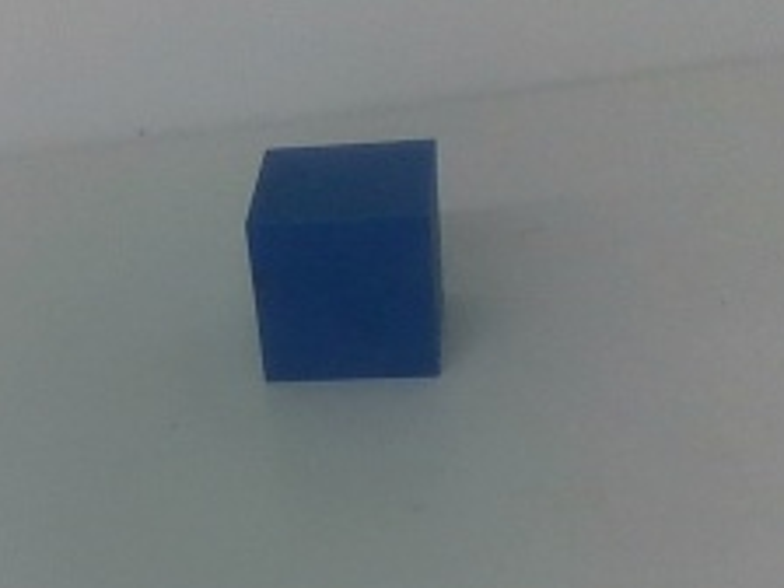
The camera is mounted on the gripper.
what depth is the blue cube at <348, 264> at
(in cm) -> 40.9 centimetres
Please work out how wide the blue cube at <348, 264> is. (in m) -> 0.049 metres
